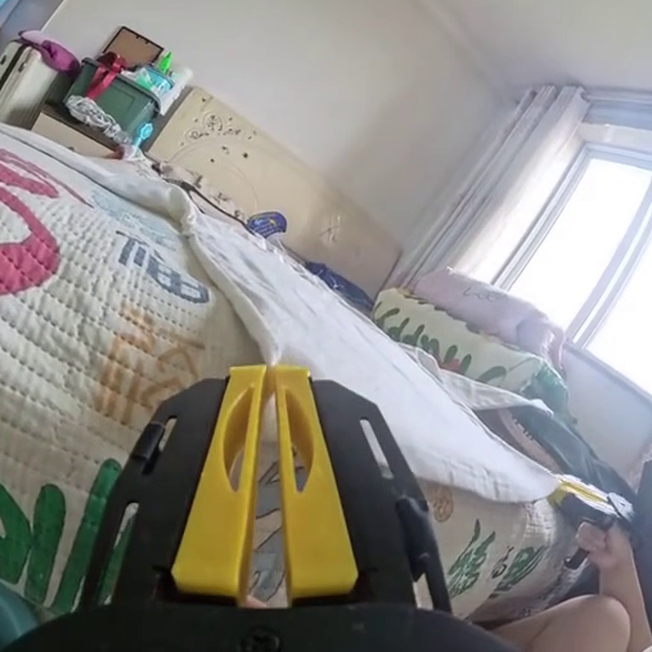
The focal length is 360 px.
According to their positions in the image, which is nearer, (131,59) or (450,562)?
(450,562)

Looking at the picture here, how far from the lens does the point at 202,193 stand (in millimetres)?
2410

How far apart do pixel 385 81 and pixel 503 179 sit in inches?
56.46

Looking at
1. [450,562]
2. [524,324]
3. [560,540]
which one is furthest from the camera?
[524,324]

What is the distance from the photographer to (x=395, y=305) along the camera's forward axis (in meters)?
2.399

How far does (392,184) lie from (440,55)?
1.524 m

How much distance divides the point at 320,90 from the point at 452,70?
149.9cm

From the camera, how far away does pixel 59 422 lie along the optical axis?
20.3 centimetres

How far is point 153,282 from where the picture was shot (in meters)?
0.344

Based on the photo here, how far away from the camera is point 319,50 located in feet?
9.190

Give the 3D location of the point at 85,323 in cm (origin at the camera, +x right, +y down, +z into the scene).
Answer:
(-19.2, -0.5, 24.9)

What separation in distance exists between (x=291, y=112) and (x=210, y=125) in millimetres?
737

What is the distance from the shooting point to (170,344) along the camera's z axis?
1.014ft

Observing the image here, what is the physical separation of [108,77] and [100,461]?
2855 mm

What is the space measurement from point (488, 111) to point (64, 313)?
4564 millimetres

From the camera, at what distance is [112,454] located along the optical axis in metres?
0.224

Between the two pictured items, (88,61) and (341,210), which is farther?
(341,210)

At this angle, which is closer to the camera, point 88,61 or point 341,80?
point 88,61

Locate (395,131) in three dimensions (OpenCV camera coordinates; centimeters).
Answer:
(72.9, -192.4, 333.6)

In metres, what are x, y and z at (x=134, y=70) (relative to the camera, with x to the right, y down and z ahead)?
(-1.361, -1.994, 2.120)

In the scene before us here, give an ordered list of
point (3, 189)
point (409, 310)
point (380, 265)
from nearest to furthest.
point (3, 189) → point (409, 310) → point (380, 265)

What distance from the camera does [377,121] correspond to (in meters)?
3.246

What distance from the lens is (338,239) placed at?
141.19 inches
